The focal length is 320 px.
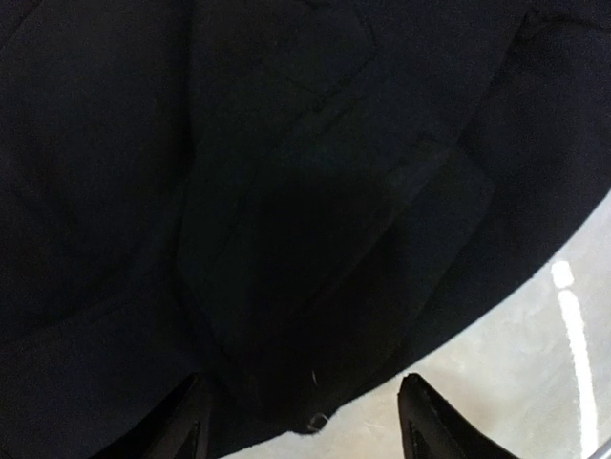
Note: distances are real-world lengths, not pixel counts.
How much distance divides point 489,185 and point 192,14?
0.427 ft

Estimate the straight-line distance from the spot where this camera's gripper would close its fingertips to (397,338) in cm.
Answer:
4.0

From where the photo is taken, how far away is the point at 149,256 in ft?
0.369

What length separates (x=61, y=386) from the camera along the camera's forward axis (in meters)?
0.113

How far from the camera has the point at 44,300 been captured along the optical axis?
0.375ft

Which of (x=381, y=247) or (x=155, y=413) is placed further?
(x=381, y=247)

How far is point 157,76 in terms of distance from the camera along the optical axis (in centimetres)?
10.6

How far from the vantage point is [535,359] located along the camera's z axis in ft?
0.385

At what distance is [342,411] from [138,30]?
178mm

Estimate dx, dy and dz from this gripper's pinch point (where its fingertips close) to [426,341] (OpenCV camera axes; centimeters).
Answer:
(4.6, -0.8, 2.0)

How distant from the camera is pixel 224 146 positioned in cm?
10.5

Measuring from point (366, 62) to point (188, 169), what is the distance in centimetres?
7.3

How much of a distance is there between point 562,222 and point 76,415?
0.791ft

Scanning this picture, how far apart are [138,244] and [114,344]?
0.149 feet

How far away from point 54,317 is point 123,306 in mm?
43

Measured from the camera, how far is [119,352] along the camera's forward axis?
0.373 feet

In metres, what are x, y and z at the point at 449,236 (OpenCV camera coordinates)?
(0.052, 0.004, 0.109)

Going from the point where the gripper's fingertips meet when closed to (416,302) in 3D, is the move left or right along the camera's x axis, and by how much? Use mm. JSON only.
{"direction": "right", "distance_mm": 41}

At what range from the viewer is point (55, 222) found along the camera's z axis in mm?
113

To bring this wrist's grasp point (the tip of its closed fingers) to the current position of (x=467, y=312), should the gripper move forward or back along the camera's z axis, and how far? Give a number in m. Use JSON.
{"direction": "forward", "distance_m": 0.019}

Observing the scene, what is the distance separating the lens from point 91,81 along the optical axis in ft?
0.351

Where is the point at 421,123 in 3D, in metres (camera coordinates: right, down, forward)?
(0.041, -0.035, 0.105)

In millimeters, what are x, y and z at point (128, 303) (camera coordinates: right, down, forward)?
(-69, 31, 114)

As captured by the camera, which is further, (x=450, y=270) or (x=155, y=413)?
(x=450, y=270)
